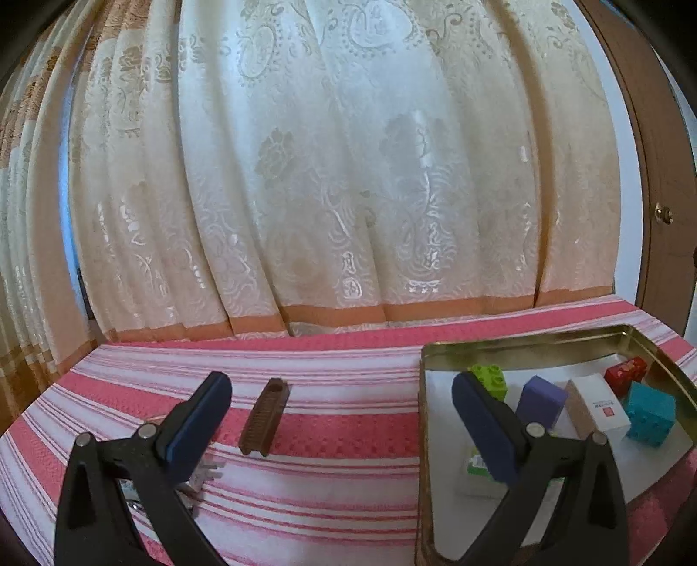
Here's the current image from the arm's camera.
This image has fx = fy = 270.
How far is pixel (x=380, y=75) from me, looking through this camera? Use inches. 10.3
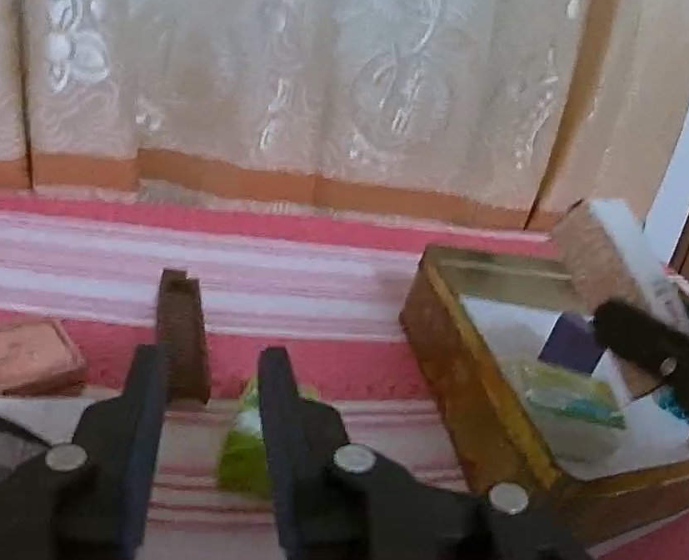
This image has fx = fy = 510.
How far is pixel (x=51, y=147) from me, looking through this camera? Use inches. 13.2
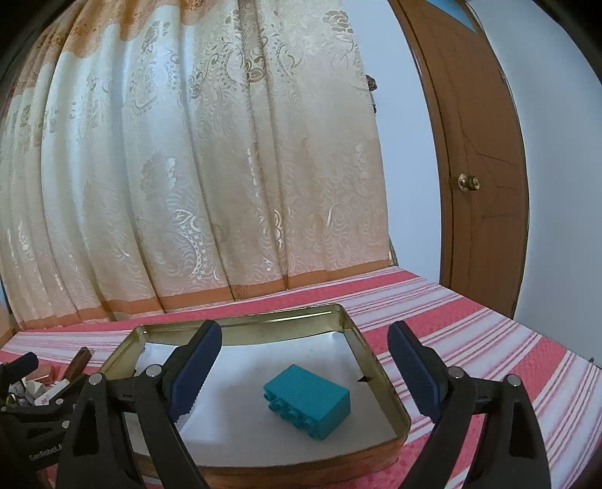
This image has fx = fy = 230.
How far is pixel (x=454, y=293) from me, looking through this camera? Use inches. 14.0
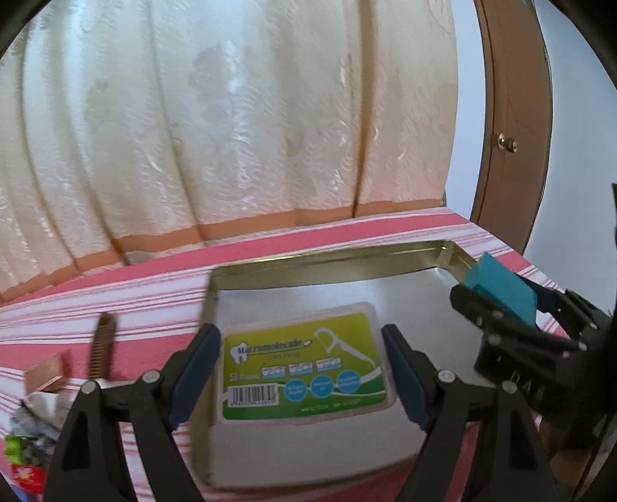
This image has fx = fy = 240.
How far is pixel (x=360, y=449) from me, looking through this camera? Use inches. 4.8
